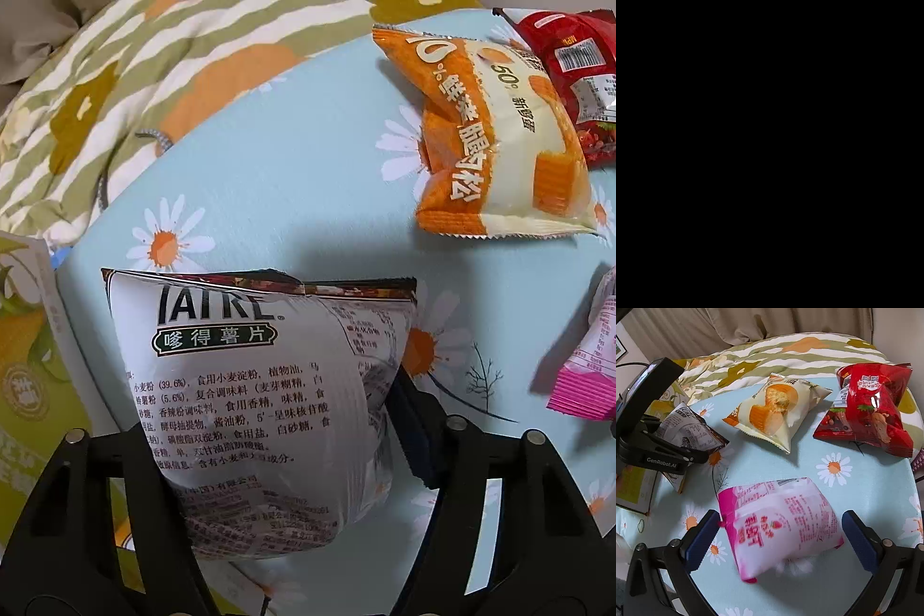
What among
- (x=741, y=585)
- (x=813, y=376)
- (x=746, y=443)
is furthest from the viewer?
(x=813, y=376)

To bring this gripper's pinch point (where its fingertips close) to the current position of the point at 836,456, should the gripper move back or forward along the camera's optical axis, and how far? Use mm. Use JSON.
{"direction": "forward", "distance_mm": 27}

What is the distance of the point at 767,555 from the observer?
0.255 feet

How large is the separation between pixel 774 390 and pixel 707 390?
28.07 inches

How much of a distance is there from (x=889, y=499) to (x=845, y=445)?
0.08 m

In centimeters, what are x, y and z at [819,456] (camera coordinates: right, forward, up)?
(5.6, 15.9, 0.6)

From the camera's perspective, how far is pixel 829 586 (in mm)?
95

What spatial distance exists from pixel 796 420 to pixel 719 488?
126 millimetres

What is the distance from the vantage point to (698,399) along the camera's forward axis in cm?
64.0

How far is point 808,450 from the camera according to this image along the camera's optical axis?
0.17m

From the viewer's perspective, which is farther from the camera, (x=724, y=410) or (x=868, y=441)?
(x=724, y=410)

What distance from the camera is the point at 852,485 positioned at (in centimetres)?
13.5

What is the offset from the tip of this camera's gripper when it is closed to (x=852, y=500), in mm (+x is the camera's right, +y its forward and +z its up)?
(74, 2, 4)

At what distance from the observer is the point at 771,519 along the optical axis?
0.310ft

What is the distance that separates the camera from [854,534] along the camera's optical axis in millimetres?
78

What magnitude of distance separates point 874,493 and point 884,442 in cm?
5.6

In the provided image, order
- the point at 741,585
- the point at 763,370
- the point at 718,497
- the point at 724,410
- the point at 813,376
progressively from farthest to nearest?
the point at 763,370
the point at 813,376
the point at 724,410
the point at 718,497
the point at 741,585

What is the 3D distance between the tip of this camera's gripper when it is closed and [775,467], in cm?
5.6

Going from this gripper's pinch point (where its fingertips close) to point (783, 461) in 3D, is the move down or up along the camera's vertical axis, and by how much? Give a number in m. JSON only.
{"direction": "up", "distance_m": 0.044}

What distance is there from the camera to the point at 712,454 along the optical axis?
20.4 cm

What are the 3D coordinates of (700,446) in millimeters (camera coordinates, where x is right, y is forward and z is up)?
(-90, 175, 21)

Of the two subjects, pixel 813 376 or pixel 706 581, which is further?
pixel 813 376

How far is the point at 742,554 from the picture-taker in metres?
0.08

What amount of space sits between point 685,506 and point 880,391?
27.1cm

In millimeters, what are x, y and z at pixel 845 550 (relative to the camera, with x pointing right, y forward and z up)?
(73, 109, -87)

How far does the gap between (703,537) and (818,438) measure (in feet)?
0.51

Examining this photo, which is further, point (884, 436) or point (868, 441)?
point (868, 441)
